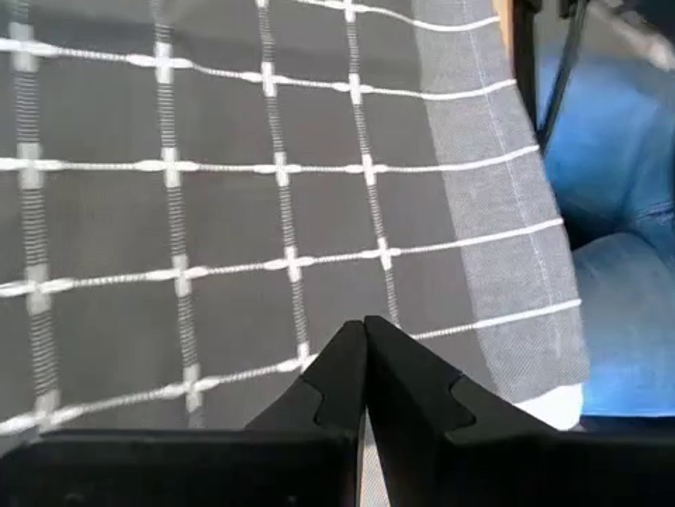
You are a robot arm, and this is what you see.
Query: What's the depth of pixel x=526, y=269 in this frame?
Result: The camera is 0.214 m from pixel x=526, y=269.
Query: pixel x=540, y=382 further from lens than pixel x=613, y=341
(Y/N)
Result: N
Query: How far is pixel x=345, y=404 from me, looking through this camera?
Result: Depth: 0.064 m.
Query: Which object, pixel x=542, y=278 or pixel x=355, y=420, has more distance to the camera?
Result: Looks like pixel x=542, y=278.
Query: How far is pixel x=487, y=242 from me, looking through this camera?
Result: 0.202 m, roughly.
